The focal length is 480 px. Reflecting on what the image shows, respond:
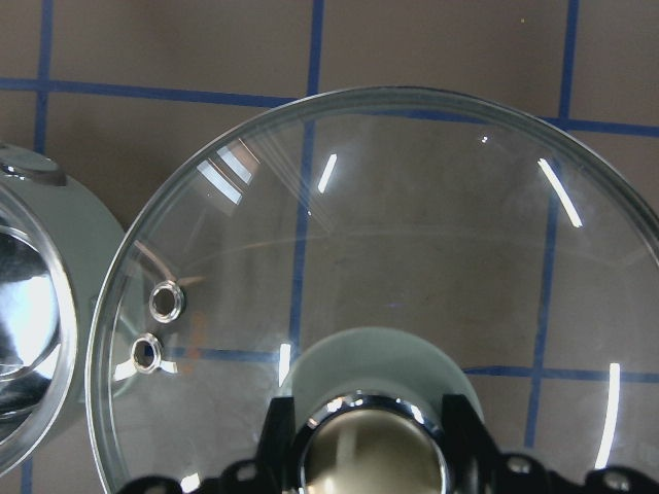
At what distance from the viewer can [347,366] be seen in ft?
0.506

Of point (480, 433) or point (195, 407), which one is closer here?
point (480, 433)

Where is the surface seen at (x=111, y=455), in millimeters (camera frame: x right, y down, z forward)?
(-96, 91, 204)

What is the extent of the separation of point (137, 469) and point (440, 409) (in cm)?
14.3

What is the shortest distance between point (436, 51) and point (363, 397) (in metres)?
0.380

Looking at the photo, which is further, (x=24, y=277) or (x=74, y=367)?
(x=24, y=277)

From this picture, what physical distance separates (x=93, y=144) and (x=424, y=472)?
1.377 feet

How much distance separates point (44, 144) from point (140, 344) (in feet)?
1.009

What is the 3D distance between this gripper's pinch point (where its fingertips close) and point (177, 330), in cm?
11.9

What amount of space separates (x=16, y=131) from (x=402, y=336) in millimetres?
436

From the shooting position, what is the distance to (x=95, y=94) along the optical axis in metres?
0.431

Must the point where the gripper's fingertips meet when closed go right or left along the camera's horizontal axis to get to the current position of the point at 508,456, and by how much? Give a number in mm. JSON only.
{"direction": "right", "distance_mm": 30}

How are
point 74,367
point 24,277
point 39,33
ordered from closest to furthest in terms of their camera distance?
point 74,367 → point 24,277 → point 39,33

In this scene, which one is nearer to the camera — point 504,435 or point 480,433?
point 480,433

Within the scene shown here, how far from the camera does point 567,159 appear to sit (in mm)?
203

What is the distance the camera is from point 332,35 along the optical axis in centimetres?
43.2

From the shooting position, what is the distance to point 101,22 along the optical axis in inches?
16.81

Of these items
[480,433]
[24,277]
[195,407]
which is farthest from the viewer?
[24,277]

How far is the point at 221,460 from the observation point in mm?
237

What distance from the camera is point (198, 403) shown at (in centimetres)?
23.7

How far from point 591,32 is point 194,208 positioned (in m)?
0.411

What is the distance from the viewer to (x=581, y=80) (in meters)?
0.439

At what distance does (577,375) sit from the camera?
444mm

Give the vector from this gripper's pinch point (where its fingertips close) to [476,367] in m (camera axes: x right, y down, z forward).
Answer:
(0.119, 0.055, 0.281)

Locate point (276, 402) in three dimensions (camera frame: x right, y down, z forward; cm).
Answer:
(-1.8, 5.0, 14.8)

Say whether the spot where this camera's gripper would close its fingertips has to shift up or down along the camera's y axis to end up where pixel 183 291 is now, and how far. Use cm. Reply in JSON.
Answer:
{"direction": "up", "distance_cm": 3.6}

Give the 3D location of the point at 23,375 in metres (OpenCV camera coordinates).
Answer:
(-0.261, 0.110, 0.395)
